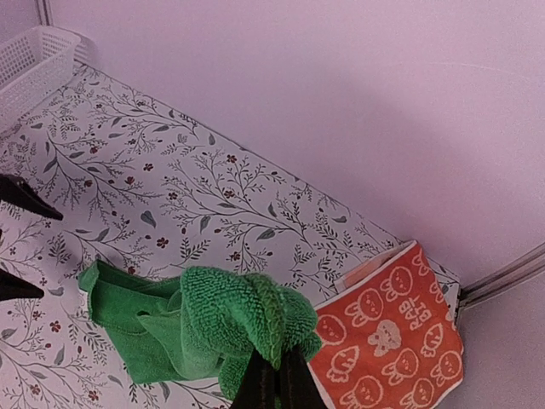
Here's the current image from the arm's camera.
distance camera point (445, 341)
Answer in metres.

About 0.384 m

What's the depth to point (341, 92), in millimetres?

About 359 mm

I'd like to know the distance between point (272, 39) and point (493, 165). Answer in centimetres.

About 34.1 cm

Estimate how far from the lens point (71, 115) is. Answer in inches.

About 18.8 in

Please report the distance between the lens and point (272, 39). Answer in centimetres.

About 34.8 cm

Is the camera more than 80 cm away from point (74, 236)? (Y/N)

N

